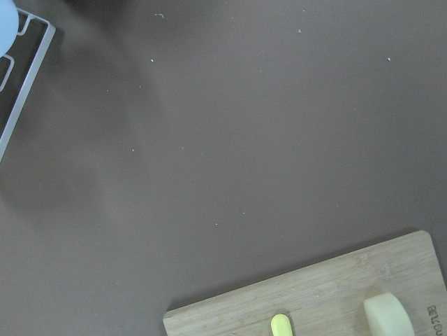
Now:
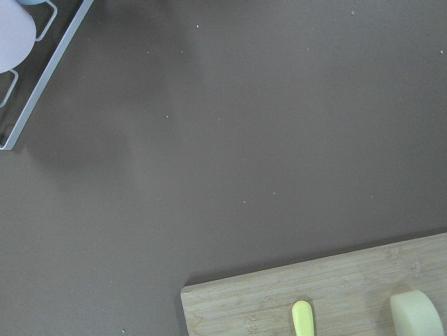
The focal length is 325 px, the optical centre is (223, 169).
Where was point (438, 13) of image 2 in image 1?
[382, 22]
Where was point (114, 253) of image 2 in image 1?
[96, 287]
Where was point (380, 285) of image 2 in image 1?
[353, 291]
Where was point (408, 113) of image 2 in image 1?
[364, 122]
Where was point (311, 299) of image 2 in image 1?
[288, 312]
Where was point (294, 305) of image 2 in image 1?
[272, 319]
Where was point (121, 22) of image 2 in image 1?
[78, 64]
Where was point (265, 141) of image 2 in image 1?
[229, 164]
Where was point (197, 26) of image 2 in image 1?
[151, 60]
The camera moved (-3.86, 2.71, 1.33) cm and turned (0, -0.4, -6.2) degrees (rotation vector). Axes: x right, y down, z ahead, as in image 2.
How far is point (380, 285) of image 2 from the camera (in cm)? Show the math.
Same point in image 1: (353, 291)
Lens distortion: small
Corrected for the turn = (353, 291) rotated by (0, 0.4, 6.2) degrees = (342, 305)
Parallax in x = 342 - 380 = -38 px
Pixels from centre = 342 - 223 = 119 px
Depth = (focal length * move right - pixels from centre * move ahead) / parallax = (325 * (-3.86) - 119 * 1.33) / (-38) = (-1254.5 - 158.27) / (-38) = -1412.77 / (-38) = 37.2 cm
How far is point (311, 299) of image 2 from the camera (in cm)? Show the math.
Same point in image 1: (288, 312)
Lens distortion: small
Corrected for the turn = (288, 312) rotated by (0, 0.4, 6.2) degrees = (275, 318)
Parallax in x = 275 - 311 = -36 px
Pixels from centre = 275 - 223 = 52 px
Depth = (focal length * move right - pixels from centre * move ahead) / parallax = (325 * (-3.86) - 52 * 1.33) / (-36) = (-1254.5 - 69.16) / (-36) = -1323.66 / (-36) = 36.8 cm
